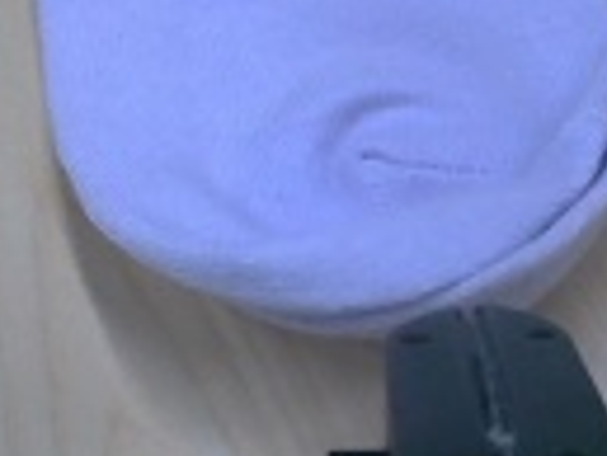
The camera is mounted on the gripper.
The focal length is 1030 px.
**Question:** Any idea how far the sock at pixel <327, 30> is from the spot at <7, 303>?
**Answer:** 6.0 centimetres

**Question:** So which is further, the spot at <435, 279> or the spot at <129, 232>?
**Answer:** the spot at <129, 232>

**Question:** Which of the spot at <63, 298> or the spot at <439, 199> is the shorter distance from the camera?
**Answer:** the spot at <439, 199>

**Question:** Would you say the spot at <7, 303> lies more than 30 centimetres from where the camera is? (Y/N)
**Answer:** N

**Question:** Work out how far the sock at pixel <327, 30> is from the camera's viewpoint.
**Answer:** 15.5 centimetres

**Question:** distance camera the spot at <54, 237>
**Answer:** 15.1 centimetres

**Question:** what depth is the spot at <228, 350> at
**Answer:** 13.8 centimetres

